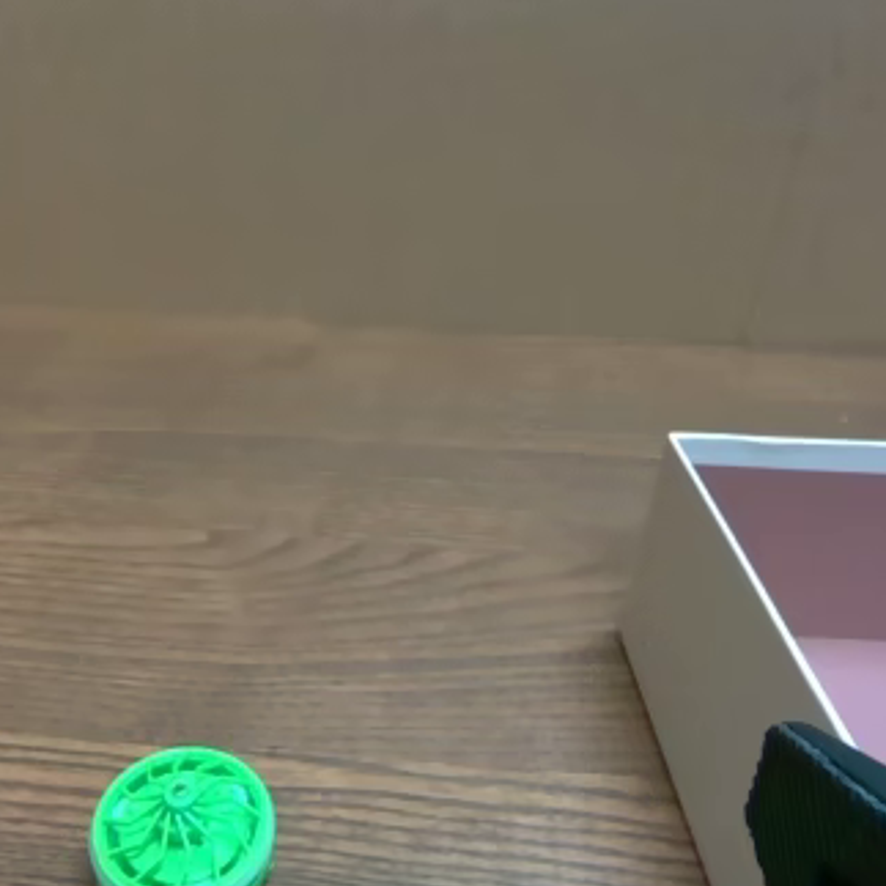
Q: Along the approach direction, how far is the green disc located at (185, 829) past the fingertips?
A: 10.0 cm
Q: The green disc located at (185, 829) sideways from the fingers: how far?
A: left 3.8 cm
